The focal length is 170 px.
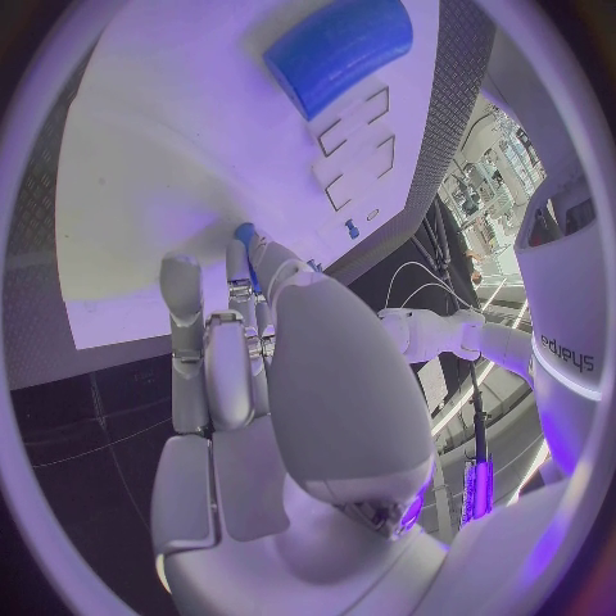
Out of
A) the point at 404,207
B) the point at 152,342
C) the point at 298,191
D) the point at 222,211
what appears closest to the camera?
the point at 222,211

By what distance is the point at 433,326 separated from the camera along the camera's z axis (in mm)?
342

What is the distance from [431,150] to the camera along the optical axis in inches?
6.38

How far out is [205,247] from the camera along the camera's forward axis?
13.1 centimetres

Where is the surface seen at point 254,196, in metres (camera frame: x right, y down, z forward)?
(-0.036, -0.067, 0.118)

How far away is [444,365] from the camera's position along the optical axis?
95.4cm

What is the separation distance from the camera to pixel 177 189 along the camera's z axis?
77 mm

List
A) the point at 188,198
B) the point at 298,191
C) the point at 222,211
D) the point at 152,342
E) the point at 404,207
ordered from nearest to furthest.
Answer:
the point at 188,198
the point at 222,211
the point at 298,191
the point at 152,342
the point at 404,207

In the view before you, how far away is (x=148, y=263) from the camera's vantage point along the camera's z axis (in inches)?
4.01

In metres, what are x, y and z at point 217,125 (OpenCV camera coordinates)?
(-0.043, -0.074, 0.063)

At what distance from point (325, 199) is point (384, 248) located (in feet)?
1.424

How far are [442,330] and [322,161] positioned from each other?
43.2 centimetres

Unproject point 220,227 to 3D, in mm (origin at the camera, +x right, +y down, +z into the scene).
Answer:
(-65, -51, 123)

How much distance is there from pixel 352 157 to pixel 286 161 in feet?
0.163

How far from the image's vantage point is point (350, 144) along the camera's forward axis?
0.330 feet

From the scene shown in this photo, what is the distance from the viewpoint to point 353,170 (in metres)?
0.118

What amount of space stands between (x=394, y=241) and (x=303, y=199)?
0.503 metres

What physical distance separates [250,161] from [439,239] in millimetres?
807

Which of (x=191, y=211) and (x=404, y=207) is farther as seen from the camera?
(x=404, y=207)

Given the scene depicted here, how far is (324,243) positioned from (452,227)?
1584mm

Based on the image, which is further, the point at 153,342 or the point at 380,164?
the point at 153,342

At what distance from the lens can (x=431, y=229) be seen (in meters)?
0.643
